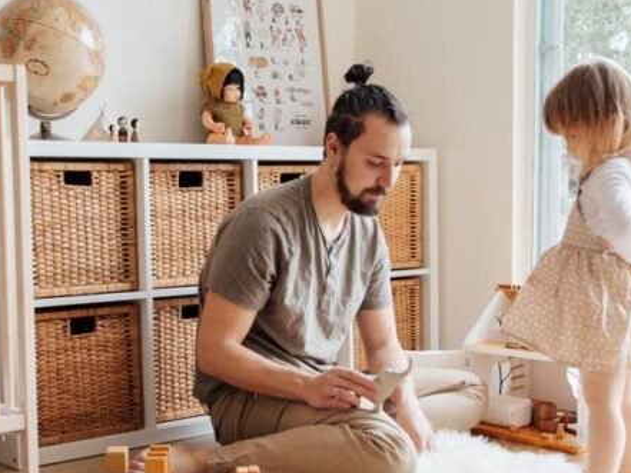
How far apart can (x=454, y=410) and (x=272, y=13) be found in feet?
4.58

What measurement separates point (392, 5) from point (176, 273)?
4.30ft

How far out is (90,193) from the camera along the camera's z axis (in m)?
2.33

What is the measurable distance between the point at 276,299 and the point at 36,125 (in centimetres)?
100

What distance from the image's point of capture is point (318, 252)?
80.2 inches

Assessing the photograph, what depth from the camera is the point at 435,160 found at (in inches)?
123

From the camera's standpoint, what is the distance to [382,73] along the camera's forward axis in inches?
132

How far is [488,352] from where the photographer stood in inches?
102

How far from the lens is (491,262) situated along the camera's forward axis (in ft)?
9.97

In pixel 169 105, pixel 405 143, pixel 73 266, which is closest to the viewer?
pixel 405 143

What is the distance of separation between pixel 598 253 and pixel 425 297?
3.53 ft

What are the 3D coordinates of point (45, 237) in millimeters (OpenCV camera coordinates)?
(-613, 3, 2235)

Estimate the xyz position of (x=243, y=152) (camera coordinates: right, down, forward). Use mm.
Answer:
(-188, -220, 2620)

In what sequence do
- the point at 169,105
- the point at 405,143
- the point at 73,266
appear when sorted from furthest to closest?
the point at 169,105 > the point at 73,266 > the point at 405,143

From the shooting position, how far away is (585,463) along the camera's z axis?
223cm

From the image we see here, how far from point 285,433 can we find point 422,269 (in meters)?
1.23

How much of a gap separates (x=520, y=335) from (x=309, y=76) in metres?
1.42

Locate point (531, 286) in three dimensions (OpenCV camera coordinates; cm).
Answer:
(44, 10, 214)

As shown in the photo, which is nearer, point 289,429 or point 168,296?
point 289,429

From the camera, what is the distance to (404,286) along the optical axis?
304cm

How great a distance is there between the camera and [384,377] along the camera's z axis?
188 centimetres

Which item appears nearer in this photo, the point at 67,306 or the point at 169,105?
the point at 67,306

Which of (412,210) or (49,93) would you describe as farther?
(412,210)
